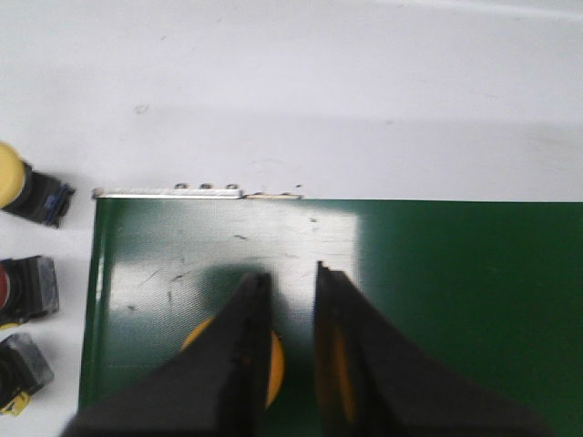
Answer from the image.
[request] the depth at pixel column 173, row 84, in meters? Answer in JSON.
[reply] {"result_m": 0.321}
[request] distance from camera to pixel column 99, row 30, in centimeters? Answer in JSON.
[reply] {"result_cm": 32.2}
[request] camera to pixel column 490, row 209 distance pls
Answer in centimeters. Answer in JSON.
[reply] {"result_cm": 25.4}
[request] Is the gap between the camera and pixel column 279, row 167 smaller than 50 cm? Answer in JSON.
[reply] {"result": true}
